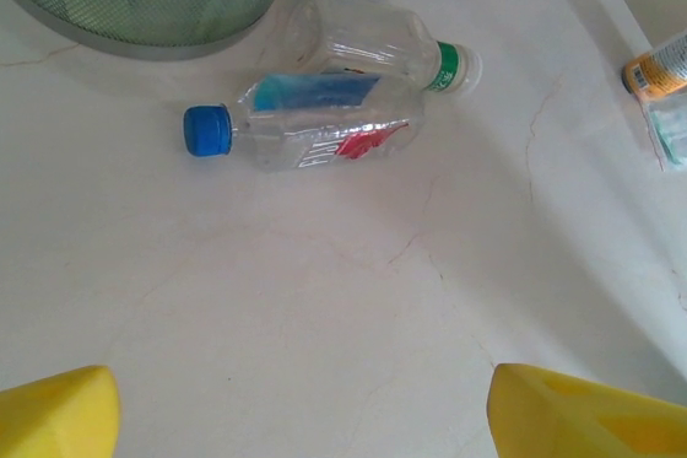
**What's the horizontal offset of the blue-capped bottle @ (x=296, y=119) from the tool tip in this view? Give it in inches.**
0.1 to the left

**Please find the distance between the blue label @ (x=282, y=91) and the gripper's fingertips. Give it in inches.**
9.0

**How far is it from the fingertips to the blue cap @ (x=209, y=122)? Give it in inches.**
8.4

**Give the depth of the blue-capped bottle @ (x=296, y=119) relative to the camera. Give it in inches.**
11.5

